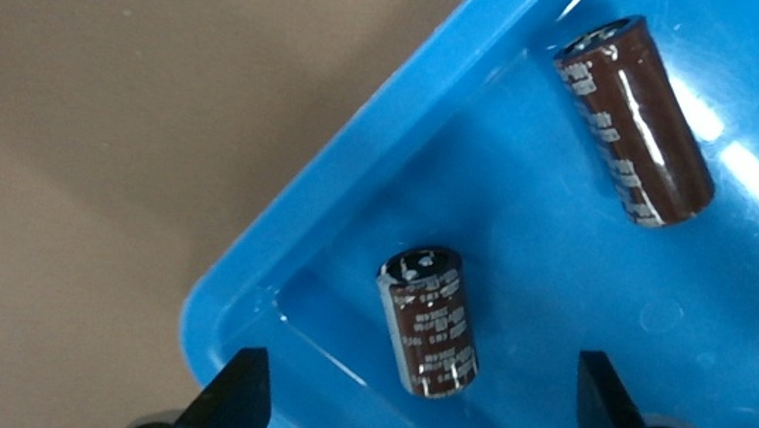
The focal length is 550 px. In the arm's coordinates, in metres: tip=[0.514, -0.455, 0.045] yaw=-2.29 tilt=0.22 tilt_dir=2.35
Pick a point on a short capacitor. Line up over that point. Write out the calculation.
Short capacitor: pixel (426, 322)
Going straight down, the gripper lands at: (428, 338)
Gap right in the picture ≈ 0.000 m
Gap up in the picture ≈ 0.006 m
Picture right, in the arm's axes = (cos(yaw), sin(yaw)) = (cos(-2.29), sin(-2.29)) = (-0.659, -0.752)
Picture up, in the arm's axes = (-sin(yaw), cos(yaw)) = (0.752, -0.659)
Move = gap right * picture right + gap up * picture up = 0.000 * (-0.659, -0.752) + 0.006 * (0.752, -0.659) = (0.005, -0.004) m
New position = tip + move = (0.514, -0.455) + (0.005, -0.004) = (0.519, -0.459) m
Distance to move = sqrt(0.005^2 + (-0.004)^2) = 0.006 m
Lined up already (within 0.02 m)? 0.006 < 0.02, so yes
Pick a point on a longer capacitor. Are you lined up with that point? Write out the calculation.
Longer capacitor: pixel (633, 121)
Going straight down, the gripper lands at: (428, 338)
Gap right in the picture ≈ 0.063 m
Gap up in the picture ≈ 0.074 m
Picture right, in the arm's axes = (cos(yaw), sin(yaw)) = (cos(-2.29), sin(-2.29)) = (-0.659, -0.752)
Picture up, in the arm's axes = (-sin(yaw), cos(yaw)) = (0.752, -0.659)
Move = gap right * picture right + gap up * picture up = 0.063 * (-0.659, -0.752) + 0.074 * (0.752, -0.659) = (0.014, -0.096) m
New position = tip + move = (0.514, -0.455) + (0.014, -0.096) = (0.528, -0.551) m
Distance to move = sqrt(0.014^2 + (-0.096)^2) = 0.097 m
Lined up (within 0.02 m)? 0.097 >= 0.02, so no
